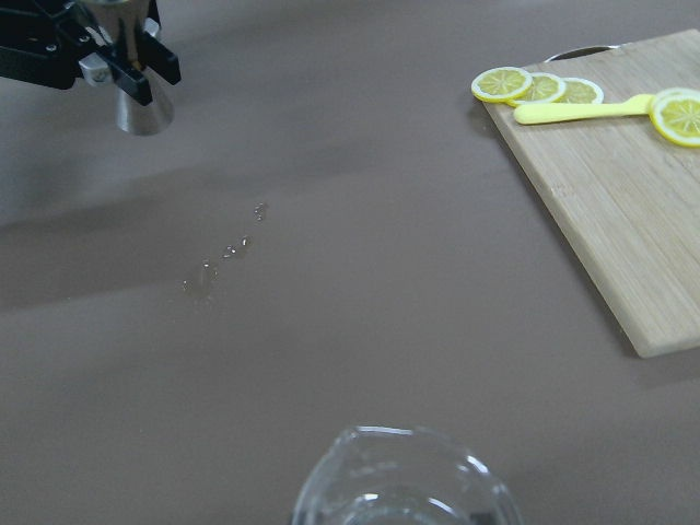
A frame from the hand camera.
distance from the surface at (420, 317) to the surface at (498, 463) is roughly 4.4 inches
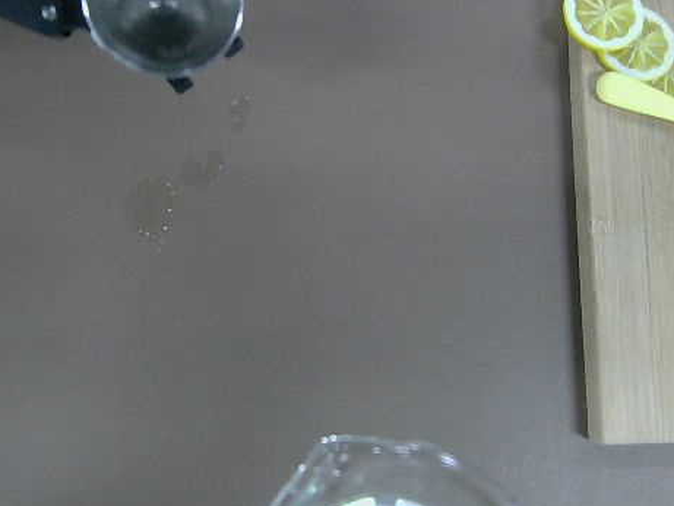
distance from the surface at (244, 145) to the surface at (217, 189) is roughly 1.4 inches
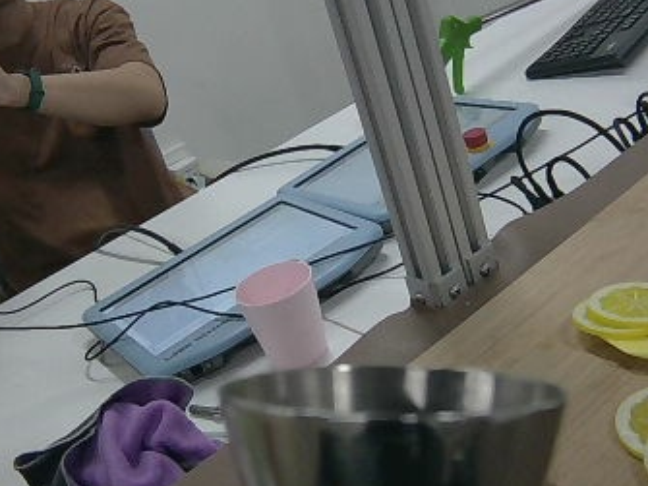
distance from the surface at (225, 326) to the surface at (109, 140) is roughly 30.5 inches
